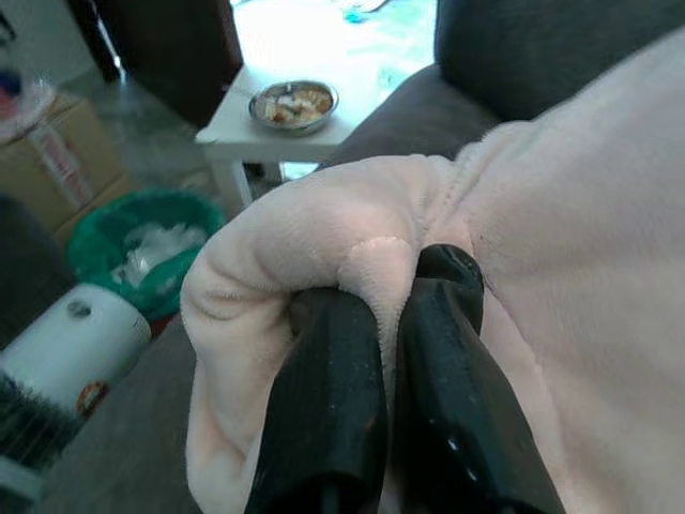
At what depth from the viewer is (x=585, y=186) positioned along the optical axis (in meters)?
0.104

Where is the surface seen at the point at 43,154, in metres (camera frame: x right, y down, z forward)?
(-0.548, -0.183, 0.768)

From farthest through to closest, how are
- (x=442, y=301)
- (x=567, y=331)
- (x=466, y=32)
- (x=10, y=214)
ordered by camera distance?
(x=10, y=214), (x=466, y=32), (x=567, y=331), (x=442, y=301)

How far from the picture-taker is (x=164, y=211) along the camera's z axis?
86.6 cm

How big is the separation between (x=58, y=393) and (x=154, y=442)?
235 millimetres

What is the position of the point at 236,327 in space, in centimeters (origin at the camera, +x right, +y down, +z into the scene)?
(-2.6, 1.6, 10.0)

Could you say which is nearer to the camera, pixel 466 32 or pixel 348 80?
pixel 466 32

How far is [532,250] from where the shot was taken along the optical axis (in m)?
0.105

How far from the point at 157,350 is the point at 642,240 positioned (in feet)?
0.882

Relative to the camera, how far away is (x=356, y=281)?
0.077 m

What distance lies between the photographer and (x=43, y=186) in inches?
30.80

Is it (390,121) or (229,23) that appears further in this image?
(229,23)

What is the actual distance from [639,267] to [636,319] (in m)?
0.012

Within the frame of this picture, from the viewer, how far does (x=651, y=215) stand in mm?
95

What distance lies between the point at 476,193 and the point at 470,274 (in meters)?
0.033

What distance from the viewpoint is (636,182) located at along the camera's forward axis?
0.099m

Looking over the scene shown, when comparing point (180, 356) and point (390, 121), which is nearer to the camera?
point (180, 356)

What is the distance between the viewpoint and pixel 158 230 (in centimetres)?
86.3

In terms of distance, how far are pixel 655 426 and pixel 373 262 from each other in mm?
65

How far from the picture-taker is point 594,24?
1.251 ft

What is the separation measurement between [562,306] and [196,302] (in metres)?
0.083

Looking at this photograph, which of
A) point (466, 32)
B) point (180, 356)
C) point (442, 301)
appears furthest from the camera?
point (466, 32)

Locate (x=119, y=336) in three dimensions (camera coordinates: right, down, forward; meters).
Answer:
(-0.249, 0.087, 0.466)
